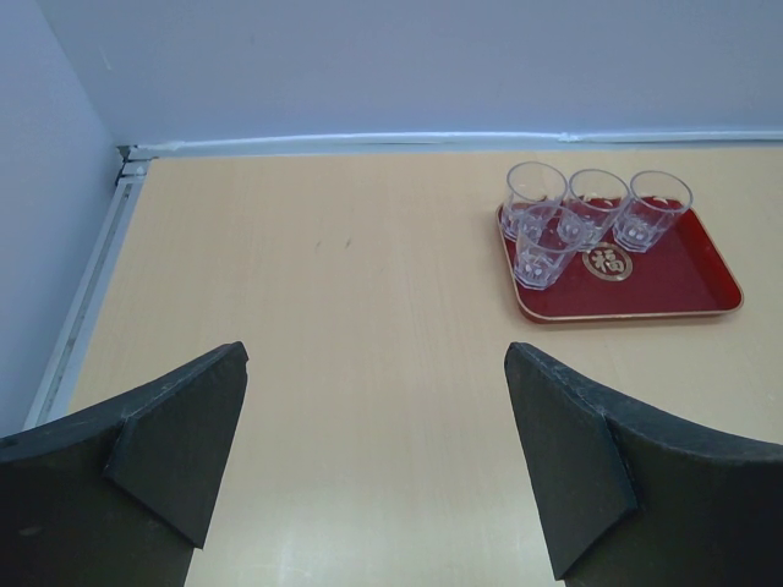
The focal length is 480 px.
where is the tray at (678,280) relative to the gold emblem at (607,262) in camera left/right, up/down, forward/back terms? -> Right by 7.2 cm; down by 2.1 cm; back by 1.3 cm.
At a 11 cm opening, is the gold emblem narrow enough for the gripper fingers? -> Yes.
